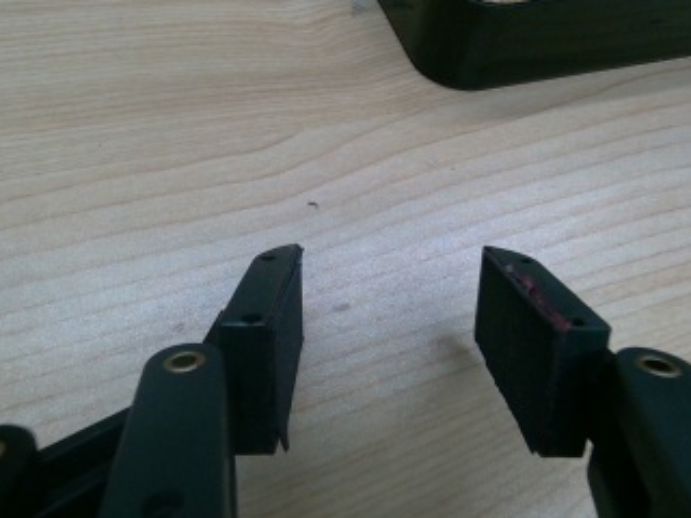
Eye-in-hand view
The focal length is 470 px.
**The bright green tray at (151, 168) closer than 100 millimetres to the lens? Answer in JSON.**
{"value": null}

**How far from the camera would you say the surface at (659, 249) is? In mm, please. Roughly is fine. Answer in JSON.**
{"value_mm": 131}

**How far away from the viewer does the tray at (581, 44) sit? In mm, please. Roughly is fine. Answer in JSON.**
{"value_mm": 148}

